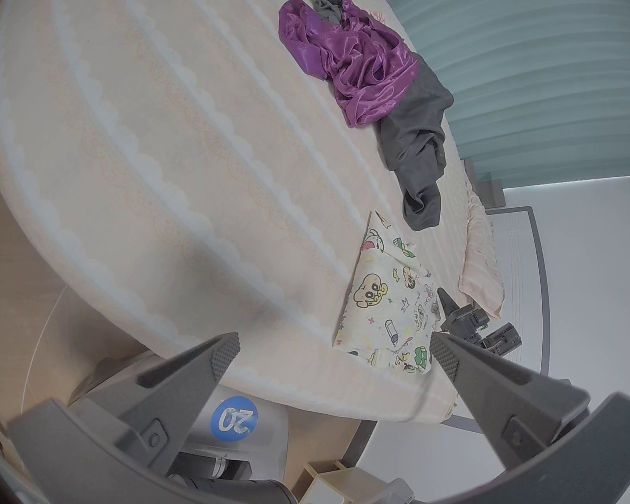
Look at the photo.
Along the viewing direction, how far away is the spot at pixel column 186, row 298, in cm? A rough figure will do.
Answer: roughly 14 cm
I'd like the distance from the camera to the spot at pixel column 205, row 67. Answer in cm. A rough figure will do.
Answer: roughly 14 cm
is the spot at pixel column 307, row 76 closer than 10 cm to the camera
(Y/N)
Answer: N
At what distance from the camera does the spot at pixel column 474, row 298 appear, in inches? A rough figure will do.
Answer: roughly 32 in
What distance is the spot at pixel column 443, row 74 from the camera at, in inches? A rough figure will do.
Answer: roughly 35 in
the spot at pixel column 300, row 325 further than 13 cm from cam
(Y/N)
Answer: Y
